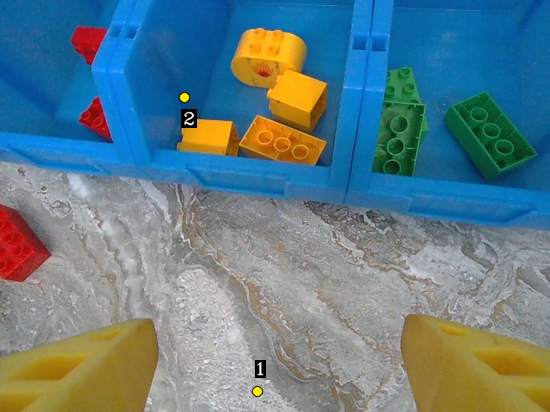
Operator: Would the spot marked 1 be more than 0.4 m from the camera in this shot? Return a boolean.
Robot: False
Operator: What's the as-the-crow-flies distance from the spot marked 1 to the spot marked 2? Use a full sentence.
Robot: The 3D distance between the spot marked 1 and the spot marked 2 comes to 0.235 m.
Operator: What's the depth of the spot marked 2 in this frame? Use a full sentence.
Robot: The photo places the spot marked 2 at a depth of 0.279 m.
